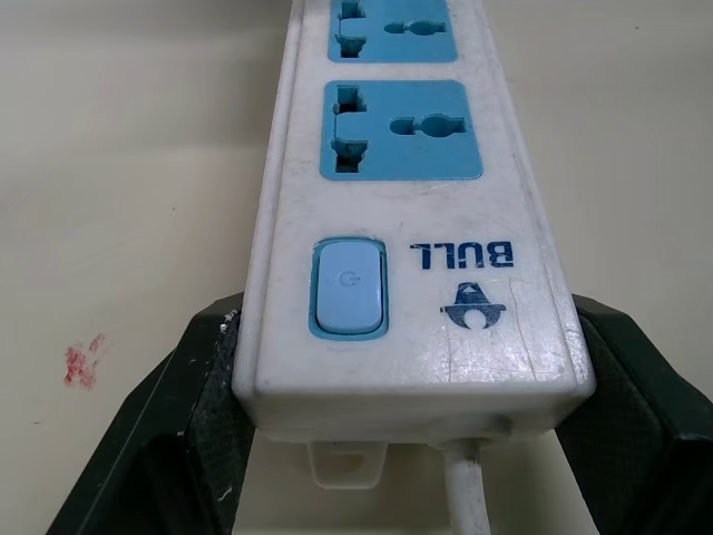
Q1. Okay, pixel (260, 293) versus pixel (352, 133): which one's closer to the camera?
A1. That would be pixel (260, 293).

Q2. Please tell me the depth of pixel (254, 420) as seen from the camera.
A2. Depth: 7.2 centimeters.

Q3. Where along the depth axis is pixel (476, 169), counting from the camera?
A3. 8.6 centimeters from the camera.

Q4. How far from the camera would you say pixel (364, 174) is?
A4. Estimated at 8.7 centimeters.

